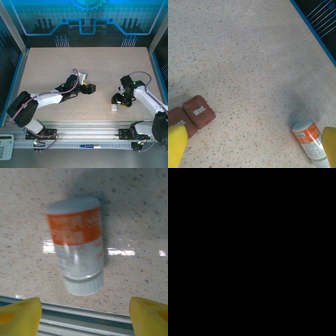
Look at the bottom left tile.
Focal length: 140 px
Q: Looking at this frame, how far are the fingertips from the aluminium rail near (82, 316)? Use a full sentence.
A: Right now, the aluminium rail near (82, 316) is 14.0 cm from the gripper tips.
